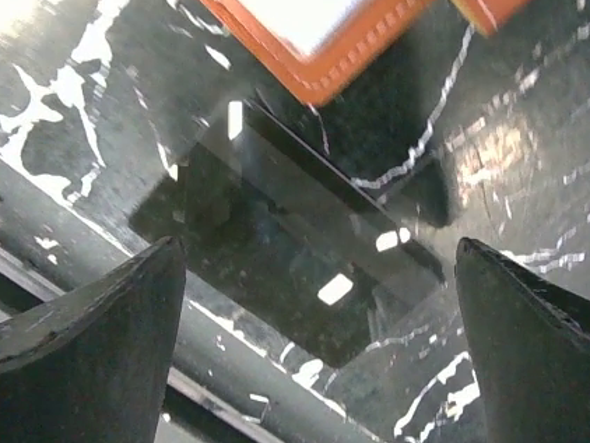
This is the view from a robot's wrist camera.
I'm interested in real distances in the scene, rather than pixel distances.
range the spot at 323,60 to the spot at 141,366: 7.7 centimetres
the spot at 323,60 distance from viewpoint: 12.3 centimetres
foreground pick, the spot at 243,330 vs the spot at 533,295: the spot at 533,295
